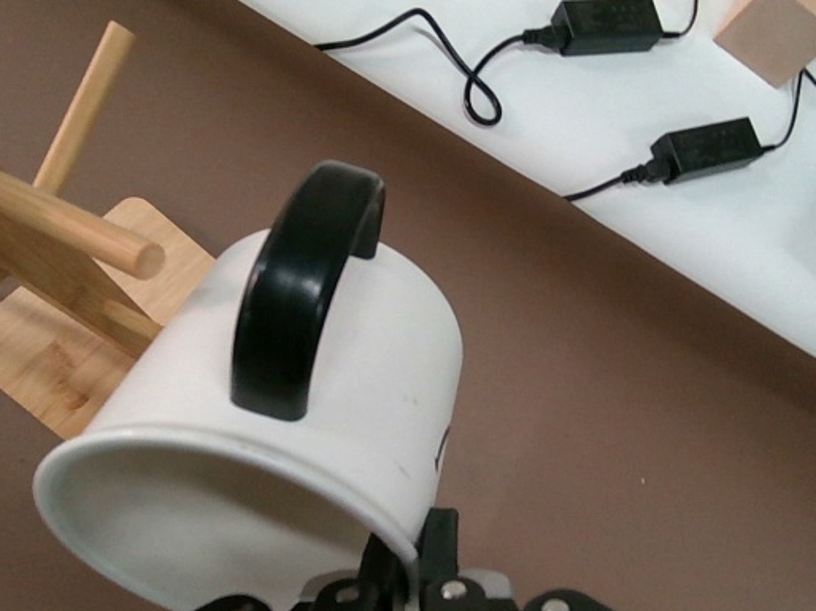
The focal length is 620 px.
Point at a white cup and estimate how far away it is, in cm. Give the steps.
Position in the image: (194, 497)
Opposite edges: (155, 602), (432, 283)
Size in the image = √((432 − 155)² + (602 − 283)²) = 422 px
Actual size ≈ 11.8 cm
Depth = focal length × actual size ÷ size in the image = 620 × 11.8 ÷ 422 = 17.3 cm
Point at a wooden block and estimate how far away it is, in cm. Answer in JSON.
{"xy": [794, 8], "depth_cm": 60.4}
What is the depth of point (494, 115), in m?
0.579
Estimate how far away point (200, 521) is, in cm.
18.1
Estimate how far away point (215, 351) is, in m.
0.134
